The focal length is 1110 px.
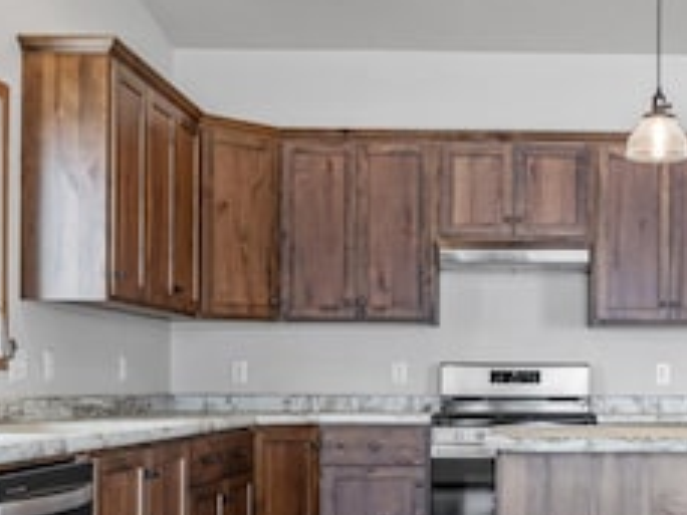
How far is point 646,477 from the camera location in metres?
3.15

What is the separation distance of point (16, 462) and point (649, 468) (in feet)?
5.57

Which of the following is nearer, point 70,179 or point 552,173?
point 70,179

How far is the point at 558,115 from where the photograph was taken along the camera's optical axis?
5.93m

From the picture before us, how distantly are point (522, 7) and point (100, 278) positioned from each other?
98.0 inches

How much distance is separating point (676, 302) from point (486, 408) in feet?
3.69

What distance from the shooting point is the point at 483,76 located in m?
6.02

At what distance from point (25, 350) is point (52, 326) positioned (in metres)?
0.26

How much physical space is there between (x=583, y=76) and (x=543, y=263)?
1.04 meters

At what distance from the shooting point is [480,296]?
19.6 feet

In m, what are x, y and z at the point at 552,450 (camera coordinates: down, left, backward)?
(0.56, -0.61, -3.17)

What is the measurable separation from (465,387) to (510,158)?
3.98ft

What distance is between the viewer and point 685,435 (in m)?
3.11

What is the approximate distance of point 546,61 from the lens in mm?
5973

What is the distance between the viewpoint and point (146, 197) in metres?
4.77

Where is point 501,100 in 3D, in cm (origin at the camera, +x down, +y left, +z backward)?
(-83, -85, -599)

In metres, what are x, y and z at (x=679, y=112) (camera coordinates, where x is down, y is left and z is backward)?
(-0.78, -1.78, -5.80)

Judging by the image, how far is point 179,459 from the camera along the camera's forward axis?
162 inches

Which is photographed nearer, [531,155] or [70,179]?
[70,179]

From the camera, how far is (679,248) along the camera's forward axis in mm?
5491
